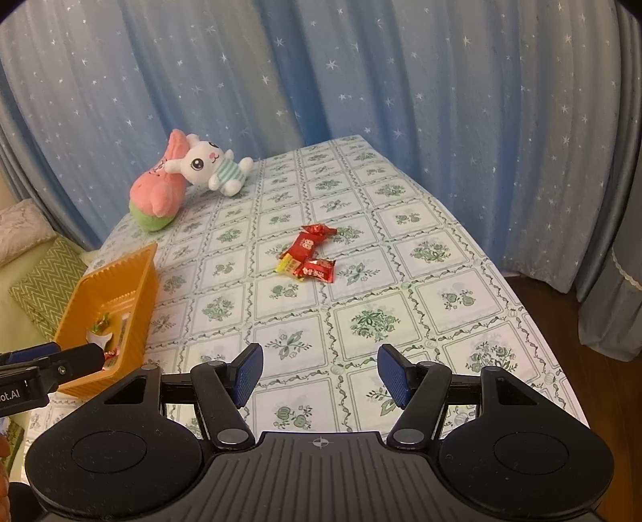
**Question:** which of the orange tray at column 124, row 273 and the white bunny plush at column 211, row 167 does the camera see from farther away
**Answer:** white bunny plush

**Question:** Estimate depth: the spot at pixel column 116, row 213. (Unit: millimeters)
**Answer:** 1132

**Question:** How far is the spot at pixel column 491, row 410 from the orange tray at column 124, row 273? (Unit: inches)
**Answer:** 23.0

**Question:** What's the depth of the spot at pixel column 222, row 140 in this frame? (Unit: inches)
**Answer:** 33.8

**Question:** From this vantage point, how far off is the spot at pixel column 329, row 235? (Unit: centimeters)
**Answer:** 45.6

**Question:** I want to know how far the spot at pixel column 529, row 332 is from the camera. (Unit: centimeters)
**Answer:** 25.9

